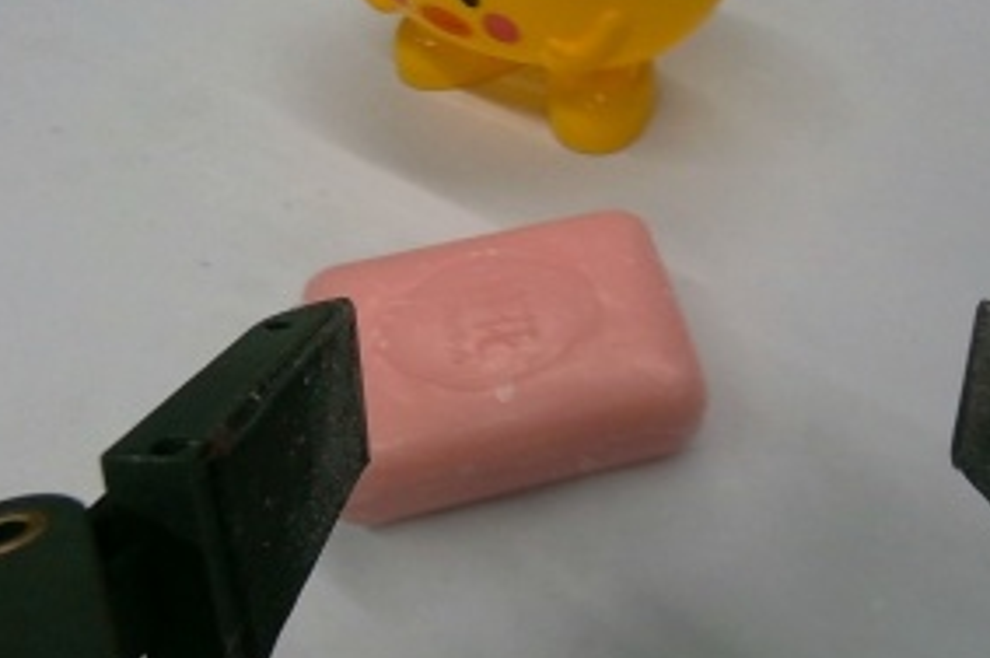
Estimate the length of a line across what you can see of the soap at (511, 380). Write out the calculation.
True span ≈ 5.3 cm
Edges: (481, 235), (534, 485)
Span in the image = √((534 − 481)² + (485 − 235)²) = 256 px
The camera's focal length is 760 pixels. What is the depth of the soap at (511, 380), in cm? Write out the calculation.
Depth = focal length × true span / span in the image = 760 × 5.3 / 256 = 15.7 cm
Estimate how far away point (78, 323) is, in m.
0.190
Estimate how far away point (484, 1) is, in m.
0.184
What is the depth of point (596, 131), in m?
0.217
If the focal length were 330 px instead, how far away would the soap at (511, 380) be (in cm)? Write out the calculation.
Depth = focal length × true span / span in the image = 330 × 5.3 / 256 = 6.8 cm
